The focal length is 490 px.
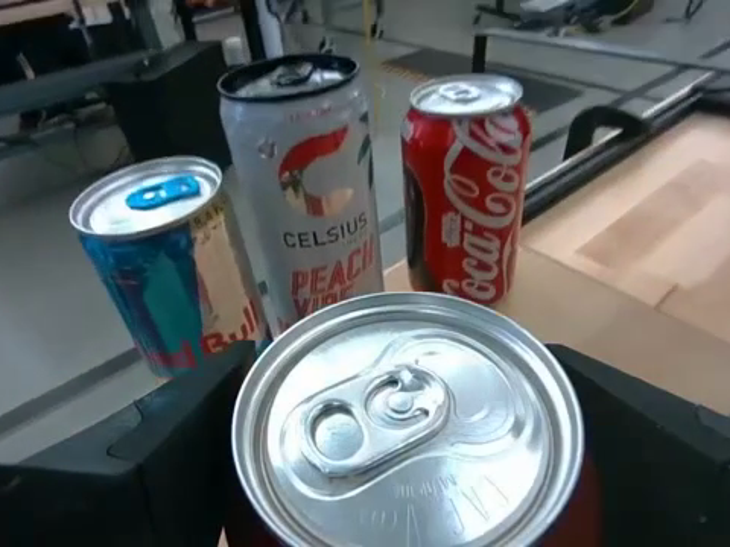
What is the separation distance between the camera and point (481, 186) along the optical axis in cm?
23.9

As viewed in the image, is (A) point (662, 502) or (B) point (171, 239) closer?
(A) point (662, 502)

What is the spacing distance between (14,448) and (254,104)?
4.960 feet

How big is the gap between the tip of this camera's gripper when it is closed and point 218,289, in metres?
0.09

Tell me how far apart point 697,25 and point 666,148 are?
153.03 inches

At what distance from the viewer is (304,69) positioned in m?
0.19

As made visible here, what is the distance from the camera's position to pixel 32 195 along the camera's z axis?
7.912ft

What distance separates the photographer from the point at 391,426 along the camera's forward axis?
0.261 ft

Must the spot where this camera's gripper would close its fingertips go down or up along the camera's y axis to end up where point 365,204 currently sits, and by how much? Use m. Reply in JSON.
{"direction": "up", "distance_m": 0.048}

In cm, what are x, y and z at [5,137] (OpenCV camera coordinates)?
(-170.6, -64.5, 228.0)

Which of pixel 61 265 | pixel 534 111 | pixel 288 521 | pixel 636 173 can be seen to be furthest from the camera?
pixel 534 111

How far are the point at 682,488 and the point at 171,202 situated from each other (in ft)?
0.51

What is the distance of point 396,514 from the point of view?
0.07 m

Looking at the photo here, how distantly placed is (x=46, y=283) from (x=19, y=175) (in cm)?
116.7

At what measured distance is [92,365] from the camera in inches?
58.36

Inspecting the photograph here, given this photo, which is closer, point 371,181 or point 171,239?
point 171,239

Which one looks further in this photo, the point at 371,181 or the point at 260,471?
the point at 371,181

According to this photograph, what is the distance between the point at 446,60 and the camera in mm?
3375

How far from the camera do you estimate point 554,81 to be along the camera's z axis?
2.96 metres

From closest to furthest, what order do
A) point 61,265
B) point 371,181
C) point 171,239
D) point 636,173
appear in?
1. point 171,239
2. point 371,181
3. point 636,173
4. point 61,265

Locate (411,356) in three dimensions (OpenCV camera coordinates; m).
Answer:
(0.008, 0.015, 0.090)

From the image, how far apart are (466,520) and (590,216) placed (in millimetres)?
425

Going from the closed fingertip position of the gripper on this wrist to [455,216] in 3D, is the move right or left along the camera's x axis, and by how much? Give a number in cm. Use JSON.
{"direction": "right", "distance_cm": 3.8}

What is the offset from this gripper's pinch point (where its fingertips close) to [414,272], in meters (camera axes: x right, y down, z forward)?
(0.022, -0.020, 0.187)

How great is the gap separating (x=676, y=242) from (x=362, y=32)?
4.09 meters

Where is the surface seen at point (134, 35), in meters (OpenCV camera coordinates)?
(-1.135, -1.171, 2.389)

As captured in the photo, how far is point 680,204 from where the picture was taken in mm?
444
